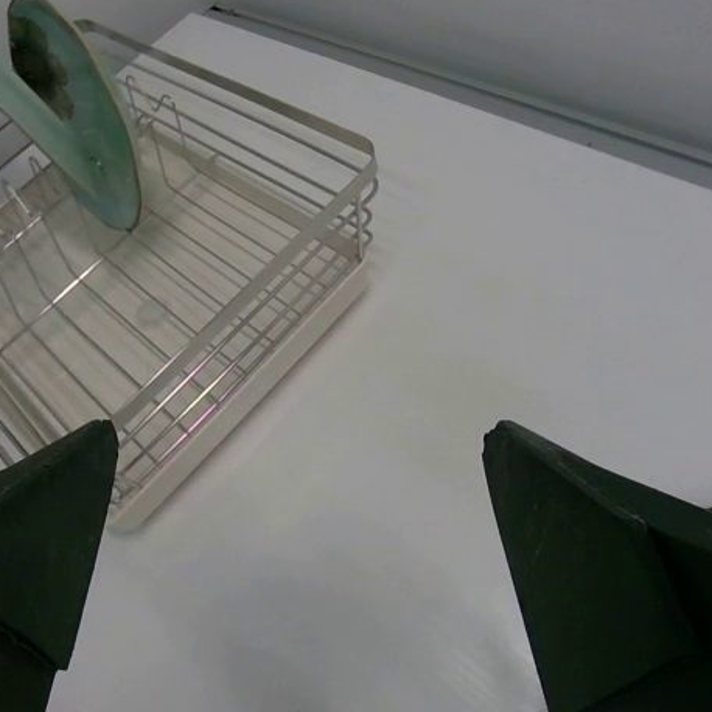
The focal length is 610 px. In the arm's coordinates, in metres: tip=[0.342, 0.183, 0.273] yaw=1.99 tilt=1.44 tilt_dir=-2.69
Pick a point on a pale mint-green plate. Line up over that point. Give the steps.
Pale mint-green plate: pixel (90, 145)
Going straight down, the gripper lands at: (416, 623)
Offset right in the image ≈ -0.207 m
Offset up in the image ≈ 0.336 m
Image right, in the arm's axes = (cos(yaw), sin(yaw)) = (cos(1.99), sin(1.99)) = (-0.407, 0.913)
Image up, in the arm's axes = (-sin(yaw), cos(yaw)) = (-0.913, -0.407)
Move = offset right * image right + offset up * image up = -0.207 * (-0.407, 0.913) + 0.336 * (-0.913, -0.407) = (-0.223, -0.326) m
Target = tip + move = (0.342, 0.183) + (-0.223, -0.326) = (0.119, -0.143) m
Distance to move = sqrt((-0.223)^2 + (-0.326)^2) = 0.395 m
Lined up to begin with (within 0.02 m)? 0.395 >= 0.02, so no
